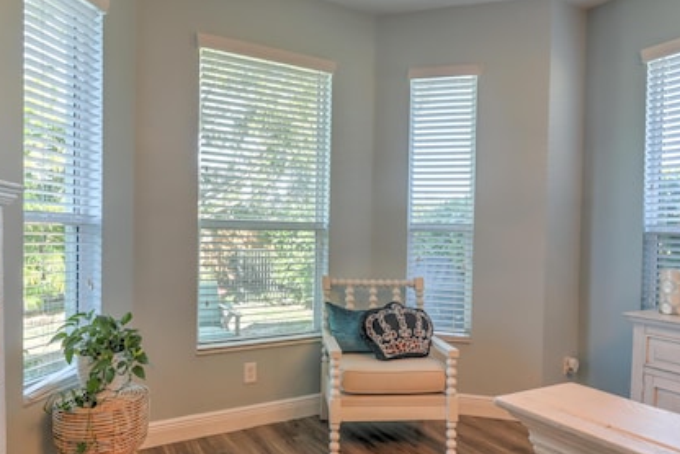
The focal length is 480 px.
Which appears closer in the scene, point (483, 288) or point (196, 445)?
point (196, 445)

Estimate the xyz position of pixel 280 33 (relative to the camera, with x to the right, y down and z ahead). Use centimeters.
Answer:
(-37, -119, 300)

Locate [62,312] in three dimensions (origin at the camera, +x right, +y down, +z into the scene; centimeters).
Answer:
(-125, 39, 212)

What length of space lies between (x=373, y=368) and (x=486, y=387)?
3.45 feet

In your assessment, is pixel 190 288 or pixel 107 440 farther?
pixel 190 288

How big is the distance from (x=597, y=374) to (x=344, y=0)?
2.89 meters

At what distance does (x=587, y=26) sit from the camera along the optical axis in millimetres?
3282

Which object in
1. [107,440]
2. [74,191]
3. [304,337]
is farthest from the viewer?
[304,337]

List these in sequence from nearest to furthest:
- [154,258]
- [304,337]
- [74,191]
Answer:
[74,191]
[154,258]
[304,337]

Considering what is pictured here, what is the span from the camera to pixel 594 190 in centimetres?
320

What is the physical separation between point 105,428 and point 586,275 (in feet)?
9.56

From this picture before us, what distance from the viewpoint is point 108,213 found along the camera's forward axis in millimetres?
2359

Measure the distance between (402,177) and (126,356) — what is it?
2.08 metres

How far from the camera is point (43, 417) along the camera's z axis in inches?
77.9

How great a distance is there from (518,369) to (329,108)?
82.1 inches

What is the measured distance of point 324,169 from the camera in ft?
10.5

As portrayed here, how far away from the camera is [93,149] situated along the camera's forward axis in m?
2.31

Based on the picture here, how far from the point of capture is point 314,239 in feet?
10.4

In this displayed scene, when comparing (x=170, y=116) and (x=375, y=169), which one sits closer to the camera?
(x=170, y=116)

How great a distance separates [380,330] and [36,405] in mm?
1710

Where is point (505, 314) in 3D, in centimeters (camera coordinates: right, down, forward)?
(106, 57, 315)

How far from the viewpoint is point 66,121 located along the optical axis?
84.7 inches

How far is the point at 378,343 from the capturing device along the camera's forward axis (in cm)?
273
